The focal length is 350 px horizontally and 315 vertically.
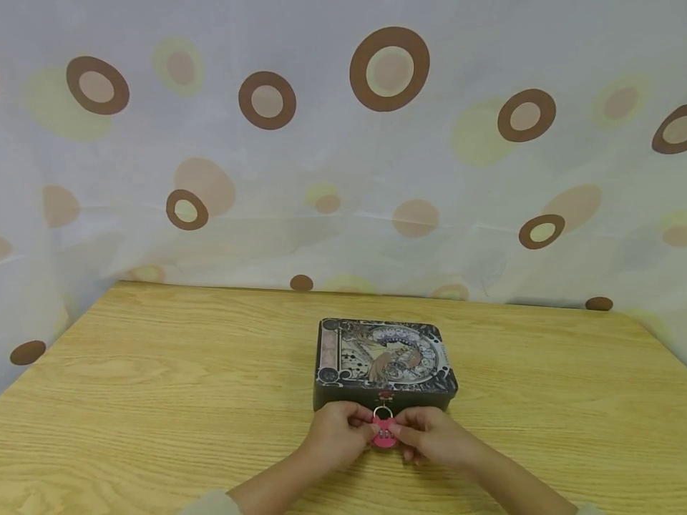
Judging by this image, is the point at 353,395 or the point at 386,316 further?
the point at 386,316

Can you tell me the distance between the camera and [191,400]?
461mm

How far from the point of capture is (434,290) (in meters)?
0.691

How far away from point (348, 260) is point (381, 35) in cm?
37.0

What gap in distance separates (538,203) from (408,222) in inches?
7.98

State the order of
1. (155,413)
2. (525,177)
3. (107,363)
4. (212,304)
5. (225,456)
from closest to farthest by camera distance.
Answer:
(225,456) → (155,413) → (107,363) → (525,177) → (212,304)

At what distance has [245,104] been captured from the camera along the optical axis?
45.3cm

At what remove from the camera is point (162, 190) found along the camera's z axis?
0.538m

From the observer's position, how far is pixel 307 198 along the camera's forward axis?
0.561m

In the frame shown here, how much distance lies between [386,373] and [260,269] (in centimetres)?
32.4

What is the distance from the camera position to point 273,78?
43.5 centimetres

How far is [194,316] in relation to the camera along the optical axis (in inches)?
23.75

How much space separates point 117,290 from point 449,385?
601mm

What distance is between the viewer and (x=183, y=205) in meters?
0.547

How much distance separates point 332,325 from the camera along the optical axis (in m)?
0.509

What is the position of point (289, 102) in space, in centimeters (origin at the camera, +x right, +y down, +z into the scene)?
(-6.8, -21.9, 45.1)

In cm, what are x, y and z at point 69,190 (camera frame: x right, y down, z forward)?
(-41.0, -11.1, 51.6)

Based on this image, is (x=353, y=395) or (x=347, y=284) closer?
(x=353, y=395)

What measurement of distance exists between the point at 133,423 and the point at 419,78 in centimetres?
59.6

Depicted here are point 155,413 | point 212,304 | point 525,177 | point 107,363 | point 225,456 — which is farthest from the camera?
point 212,304

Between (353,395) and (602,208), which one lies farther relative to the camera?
(602,208)

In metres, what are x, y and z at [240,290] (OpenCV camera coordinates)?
(-0.199, 0.071, 0.679)

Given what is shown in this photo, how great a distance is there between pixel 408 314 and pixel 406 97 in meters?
0.395
